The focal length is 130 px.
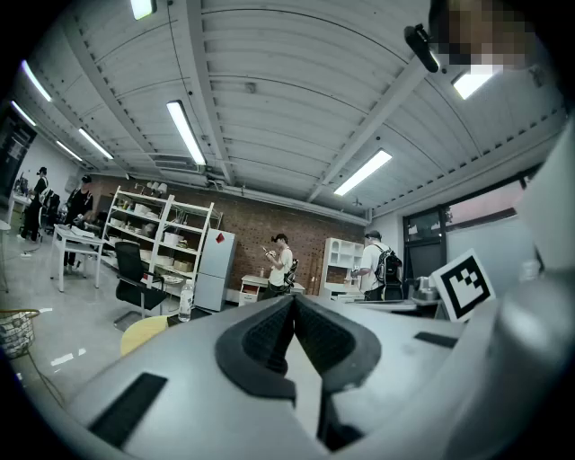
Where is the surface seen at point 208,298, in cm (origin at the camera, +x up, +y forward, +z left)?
(-128.4, 209.3, 145.7)

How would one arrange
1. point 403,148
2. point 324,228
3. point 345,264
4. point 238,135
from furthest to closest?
point 324,228, point 345,264, point 238,135, point 403,148

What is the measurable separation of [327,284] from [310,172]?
8.268 ft

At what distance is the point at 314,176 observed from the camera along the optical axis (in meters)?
2.616

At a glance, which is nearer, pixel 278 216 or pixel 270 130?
pixel 270 130

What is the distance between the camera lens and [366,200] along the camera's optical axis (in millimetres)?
3077

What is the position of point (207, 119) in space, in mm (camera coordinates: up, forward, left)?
(1424, 1324, 1070)

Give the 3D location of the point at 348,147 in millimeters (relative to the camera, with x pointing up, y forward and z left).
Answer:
(1099, 1614, -802)

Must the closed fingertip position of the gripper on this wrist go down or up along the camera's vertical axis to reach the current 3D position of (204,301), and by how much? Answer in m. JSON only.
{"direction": "down", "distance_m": 1.286}

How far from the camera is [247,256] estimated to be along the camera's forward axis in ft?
9.737

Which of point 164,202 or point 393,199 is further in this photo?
point 393,199

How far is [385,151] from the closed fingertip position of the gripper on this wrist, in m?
1.874

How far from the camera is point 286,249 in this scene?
86.74 inches

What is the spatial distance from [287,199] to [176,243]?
2.462 meters

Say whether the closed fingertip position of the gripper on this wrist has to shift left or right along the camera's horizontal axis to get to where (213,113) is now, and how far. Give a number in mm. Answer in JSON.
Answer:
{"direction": "left", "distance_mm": 1021}

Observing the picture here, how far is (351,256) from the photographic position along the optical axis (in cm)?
319.8

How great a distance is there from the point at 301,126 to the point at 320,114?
30.7 centimetres

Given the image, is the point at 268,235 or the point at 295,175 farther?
the point at 268,235

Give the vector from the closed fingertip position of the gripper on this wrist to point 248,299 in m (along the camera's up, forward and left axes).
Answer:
(-1.188, 2.032, 0.715)

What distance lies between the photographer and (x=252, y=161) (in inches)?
95.89

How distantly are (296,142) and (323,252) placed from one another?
2536mm

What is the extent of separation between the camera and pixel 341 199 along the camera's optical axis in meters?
3.228

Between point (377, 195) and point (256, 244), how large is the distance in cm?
300.3

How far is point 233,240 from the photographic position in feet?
7.849

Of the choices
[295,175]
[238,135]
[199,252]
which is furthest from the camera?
[295,175]

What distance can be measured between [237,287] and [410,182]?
164.16 inches

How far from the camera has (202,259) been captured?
2199mm
